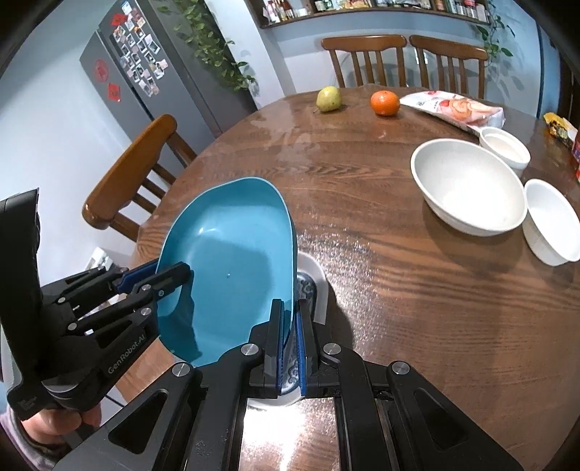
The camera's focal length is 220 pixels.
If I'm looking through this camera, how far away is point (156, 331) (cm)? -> 10.9
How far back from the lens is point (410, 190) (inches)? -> 9.8
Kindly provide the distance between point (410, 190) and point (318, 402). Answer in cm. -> 26.0
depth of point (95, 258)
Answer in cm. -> 112.8
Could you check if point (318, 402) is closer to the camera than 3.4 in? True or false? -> false
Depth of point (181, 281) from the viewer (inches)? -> 6.5
